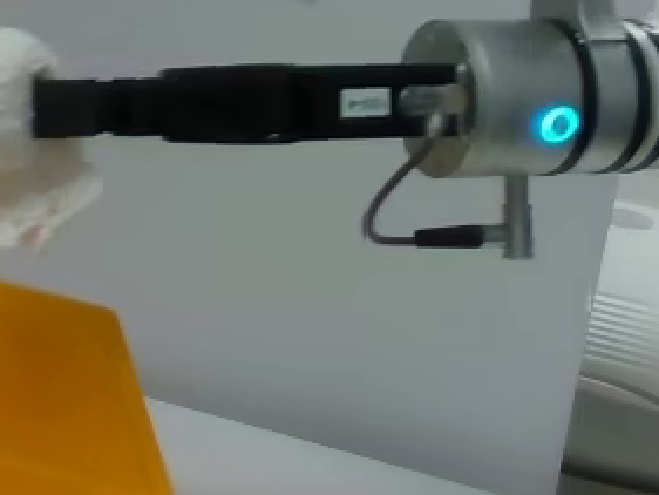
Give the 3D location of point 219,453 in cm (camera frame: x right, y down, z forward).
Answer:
(-5.9, 11.1, 77.7)

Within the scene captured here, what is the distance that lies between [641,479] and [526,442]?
5.619ft

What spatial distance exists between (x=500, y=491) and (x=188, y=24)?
0.33 metres

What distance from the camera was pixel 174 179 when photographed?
879 millimetres

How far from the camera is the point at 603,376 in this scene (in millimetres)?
2730

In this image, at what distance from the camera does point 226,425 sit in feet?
2.72

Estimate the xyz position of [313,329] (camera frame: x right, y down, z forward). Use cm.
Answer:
(-1.0, 5.0, 87.2)

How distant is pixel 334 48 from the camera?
2.800ft

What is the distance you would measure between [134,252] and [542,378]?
0.841 ft

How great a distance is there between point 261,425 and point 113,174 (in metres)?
0.18

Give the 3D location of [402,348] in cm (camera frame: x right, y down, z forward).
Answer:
(4.3, 5.9, 86.3)

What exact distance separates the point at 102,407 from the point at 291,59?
39.2 centimetres

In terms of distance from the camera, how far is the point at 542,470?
0.86 meters

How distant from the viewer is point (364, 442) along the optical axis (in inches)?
34.36

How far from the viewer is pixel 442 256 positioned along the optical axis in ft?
2.80

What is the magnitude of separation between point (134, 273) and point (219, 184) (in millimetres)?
79

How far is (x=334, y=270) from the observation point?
0.87 m

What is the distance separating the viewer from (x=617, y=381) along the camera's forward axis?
2.73 meters
